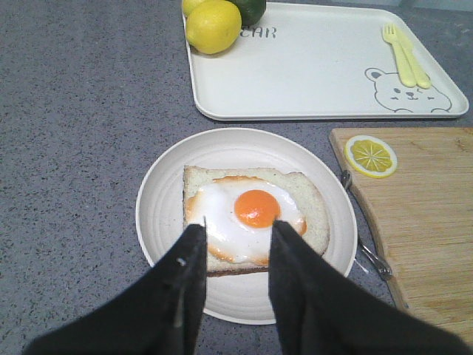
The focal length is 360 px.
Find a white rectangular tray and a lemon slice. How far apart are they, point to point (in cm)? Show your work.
White rectangular tray: at (312, 62), depth ≈ 53.1 cm
Lemon slice: at (372, 157), depth ≈ 39.9 cm
Gap in the image plane ≈ 14.4 cm
Depth gap = 53.1 - 39.9 = 13.2 cm
Total distance = sqrt(gap in the image plane^2 + depth gap^2) = sqrt(14.4^2 + 13.2^2) = 19.5 cm
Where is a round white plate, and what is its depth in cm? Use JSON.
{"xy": [237, 299], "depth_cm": 29.7}
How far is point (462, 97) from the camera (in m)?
0.506
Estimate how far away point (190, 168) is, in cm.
35.4
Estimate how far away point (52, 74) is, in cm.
43.7
